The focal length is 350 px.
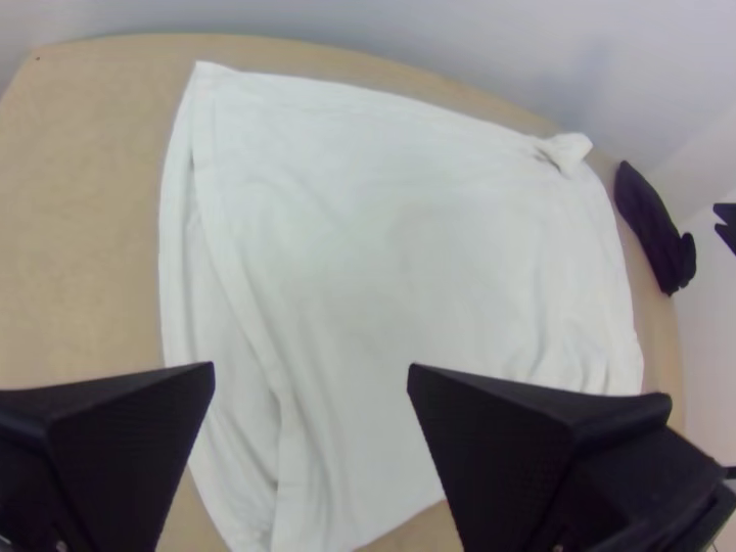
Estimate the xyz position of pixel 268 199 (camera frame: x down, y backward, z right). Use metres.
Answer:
(-0.063, -0.278, -0.081)

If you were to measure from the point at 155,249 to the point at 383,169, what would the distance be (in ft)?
0.73

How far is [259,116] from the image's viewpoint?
0.30m

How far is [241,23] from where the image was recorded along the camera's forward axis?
0.33 metres

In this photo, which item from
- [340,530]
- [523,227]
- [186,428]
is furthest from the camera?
[523,227]

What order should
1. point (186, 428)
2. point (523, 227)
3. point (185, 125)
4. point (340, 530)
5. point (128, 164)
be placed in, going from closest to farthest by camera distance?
point (186, 428), point (340, 530), point (128, 164), point (185, 125), point (523, 227)

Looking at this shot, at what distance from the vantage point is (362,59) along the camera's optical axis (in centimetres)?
39.5

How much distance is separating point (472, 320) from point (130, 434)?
0.979 feet

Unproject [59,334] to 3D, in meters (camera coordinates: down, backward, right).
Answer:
(0.043, -0.179, -0.219)

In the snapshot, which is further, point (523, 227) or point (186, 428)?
point (523, 227)

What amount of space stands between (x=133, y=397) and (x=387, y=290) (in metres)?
0.24

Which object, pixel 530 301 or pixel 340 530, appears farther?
pixel 530 301

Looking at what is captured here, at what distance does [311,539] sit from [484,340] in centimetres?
22.5

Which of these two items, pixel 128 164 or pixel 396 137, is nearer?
pixel 128 164

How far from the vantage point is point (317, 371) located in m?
0.25

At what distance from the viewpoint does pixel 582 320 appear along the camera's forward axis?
38.7cm

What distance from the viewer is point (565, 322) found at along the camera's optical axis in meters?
0.37

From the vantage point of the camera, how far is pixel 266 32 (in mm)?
357

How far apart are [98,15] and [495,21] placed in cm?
52.5

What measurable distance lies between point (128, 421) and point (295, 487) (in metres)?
0.20

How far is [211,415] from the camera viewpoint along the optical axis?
0.21 metres

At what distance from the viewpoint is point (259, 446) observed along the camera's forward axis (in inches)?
8.47

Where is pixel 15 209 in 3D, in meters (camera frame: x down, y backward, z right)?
(-0.062, -0.184, -0.297)
